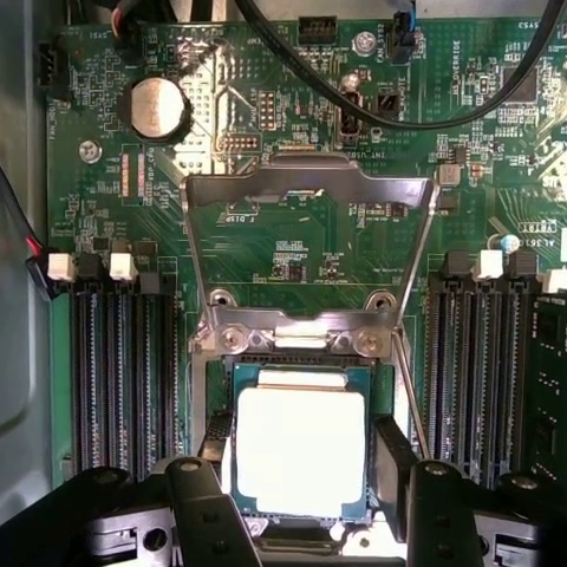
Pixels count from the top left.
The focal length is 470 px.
Compared to 0.012 metres, is the coin battery wider? Reply YES or NO. -> YES.
What is the distance between the fitted memory stick seen at [554, 390] and the cpu seen at [302, 448], measured point to point? -> 0.081 metres or so.
